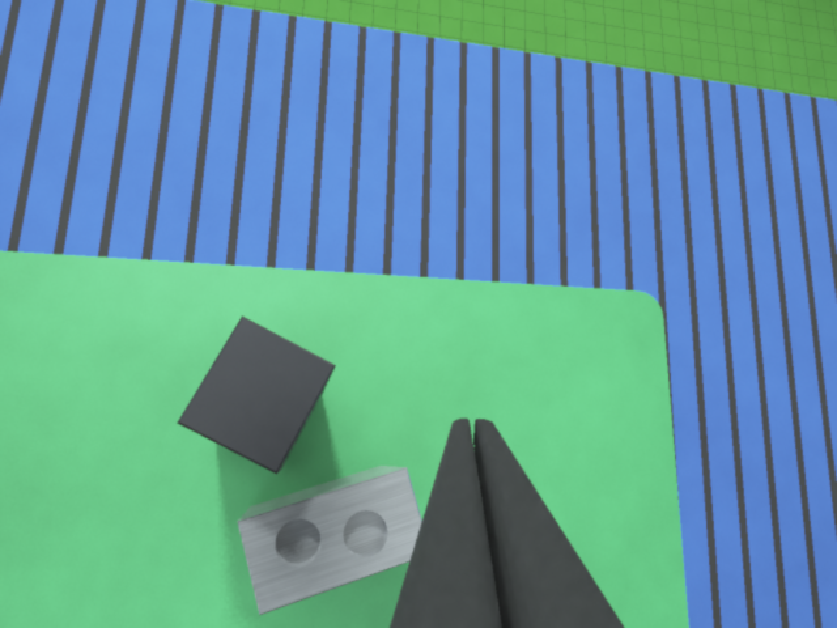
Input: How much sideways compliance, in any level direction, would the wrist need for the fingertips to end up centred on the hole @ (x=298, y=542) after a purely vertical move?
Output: 4.2 cm
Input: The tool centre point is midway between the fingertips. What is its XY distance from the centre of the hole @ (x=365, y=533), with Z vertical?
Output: 3.2 cm
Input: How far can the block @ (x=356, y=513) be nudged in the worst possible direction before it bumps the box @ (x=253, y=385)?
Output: 1.2 cm
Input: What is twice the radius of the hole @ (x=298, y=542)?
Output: 1.7 cm
